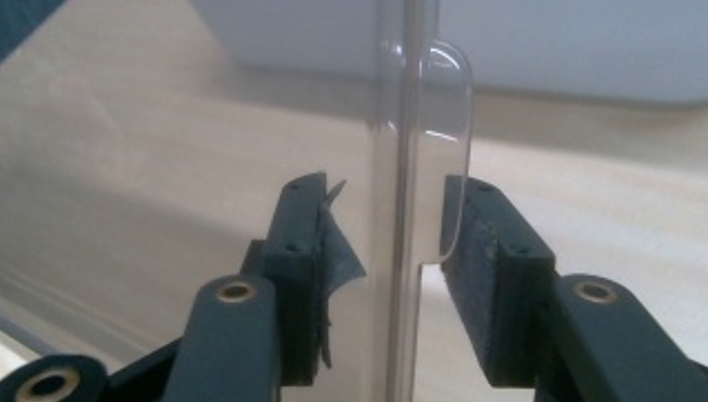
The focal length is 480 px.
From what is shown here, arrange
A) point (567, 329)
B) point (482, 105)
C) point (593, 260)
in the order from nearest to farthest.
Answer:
point (567, 329)
point (593, 260)
point (482, 105)

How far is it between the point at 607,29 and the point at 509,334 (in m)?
0.17

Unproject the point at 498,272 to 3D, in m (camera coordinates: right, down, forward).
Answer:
(0.022, 0.011, 0.075)

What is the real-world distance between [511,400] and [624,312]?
129 mm

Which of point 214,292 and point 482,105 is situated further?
point 482,105

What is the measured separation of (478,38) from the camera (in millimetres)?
223

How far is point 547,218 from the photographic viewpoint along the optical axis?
21.0cm

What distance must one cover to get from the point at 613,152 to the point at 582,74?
0.04 m

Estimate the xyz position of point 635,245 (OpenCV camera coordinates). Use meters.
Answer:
(0.111, 0.017, 0.194)

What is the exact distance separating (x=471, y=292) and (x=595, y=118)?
0.18 m

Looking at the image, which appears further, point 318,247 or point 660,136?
point 660,136

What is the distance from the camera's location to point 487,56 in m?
0.23

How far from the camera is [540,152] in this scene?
0.23 m

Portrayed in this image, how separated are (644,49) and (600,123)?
0.04m

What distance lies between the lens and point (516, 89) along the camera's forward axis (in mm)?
243

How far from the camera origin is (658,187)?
203 millimetres

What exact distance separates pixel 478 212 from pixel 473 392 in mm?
121

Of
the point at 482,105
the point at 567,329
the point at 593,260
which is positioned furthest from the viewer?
the point at 482,105

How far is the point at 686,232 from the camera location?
0.19 m

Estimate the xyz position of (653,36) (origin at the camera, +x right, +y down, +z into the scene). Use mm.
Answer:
(117, -64, 187)

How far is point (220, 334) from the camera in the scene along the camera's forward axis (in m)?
0.06

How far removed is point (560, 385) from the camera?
0.227 feet

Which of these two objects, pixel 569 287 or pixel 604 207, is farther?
pixel 604 207
